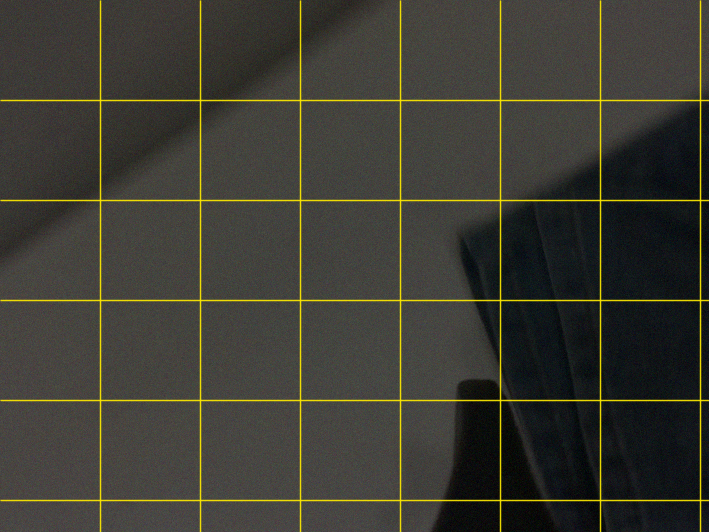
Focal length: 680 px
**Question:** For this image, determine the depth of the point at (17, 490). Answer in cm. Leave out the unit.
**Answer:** 36.7

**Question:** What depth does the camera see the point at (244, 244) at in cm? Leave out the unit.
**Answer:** 36.4

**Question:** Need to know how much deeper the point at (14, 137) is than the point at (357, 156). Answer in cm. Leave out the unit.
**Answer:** 6.7

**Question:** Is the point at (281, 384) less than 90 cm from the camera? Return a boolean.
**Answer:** True

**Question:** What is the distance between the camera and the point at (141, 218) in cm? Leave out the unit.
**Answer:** 38.6

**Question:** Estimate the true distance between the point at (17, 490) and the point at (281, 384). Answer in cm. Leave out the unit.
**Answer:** 15.8

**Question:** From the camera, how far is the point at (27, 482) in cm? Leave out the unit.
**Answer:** 36.7

